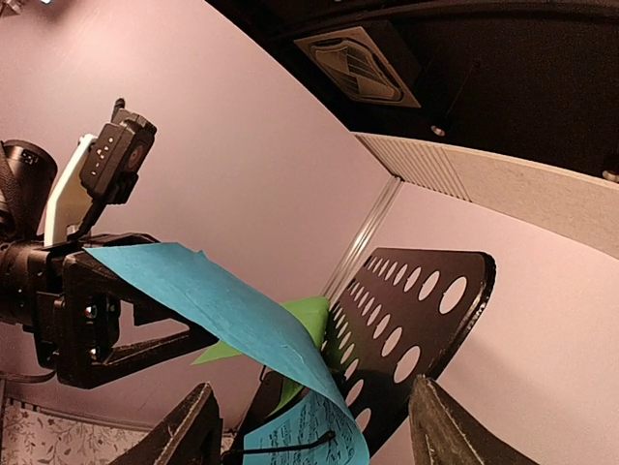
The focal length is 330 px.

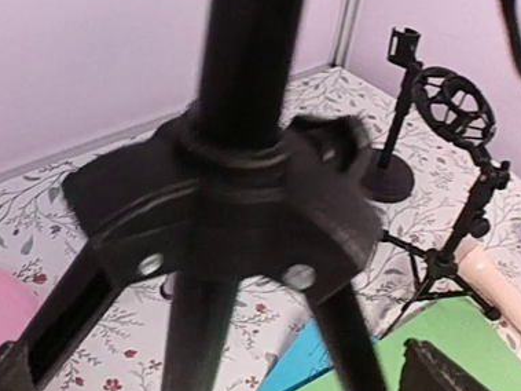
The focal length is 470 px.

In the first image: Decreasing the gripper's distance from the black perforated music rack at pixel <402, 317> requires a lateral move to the right.
